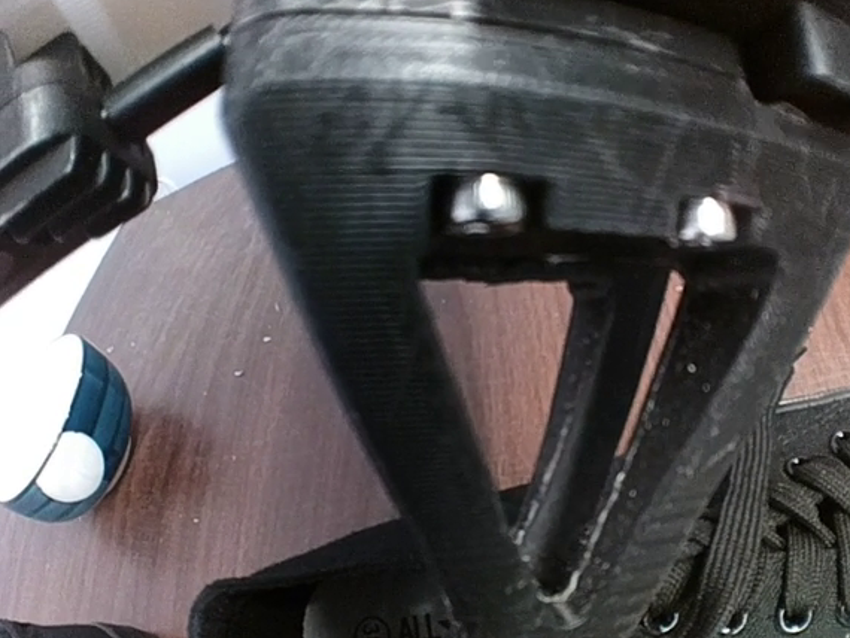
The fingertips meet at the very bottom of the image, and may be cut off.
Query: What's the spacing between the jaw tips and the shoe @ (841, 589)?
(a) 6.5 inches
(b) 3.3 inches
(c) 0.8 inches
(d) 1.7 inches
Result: (b) 3.3 inches
